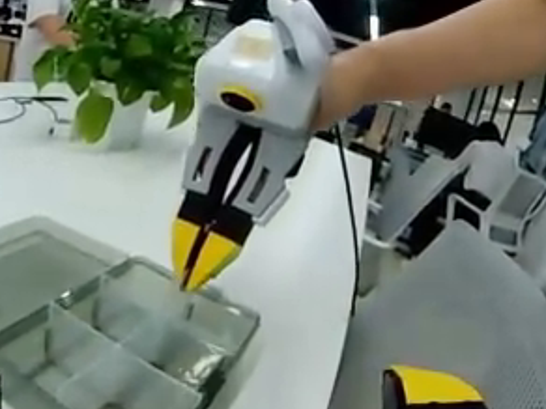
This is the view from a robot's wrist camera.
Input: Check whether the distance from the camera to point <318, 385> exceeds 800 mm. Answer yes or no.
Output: No
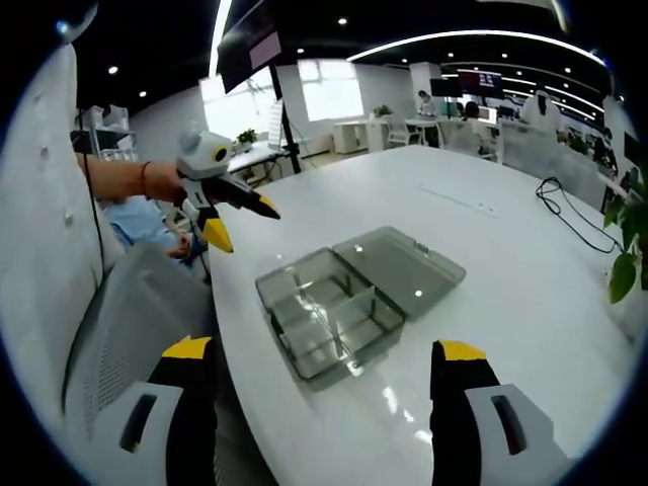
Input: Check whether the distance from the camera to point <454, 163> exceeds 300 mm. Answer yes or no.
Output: Yes
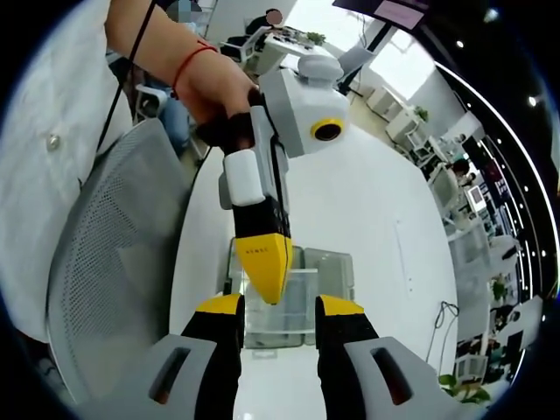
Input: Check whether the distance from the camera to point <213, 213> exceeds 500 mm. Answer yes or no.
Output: No
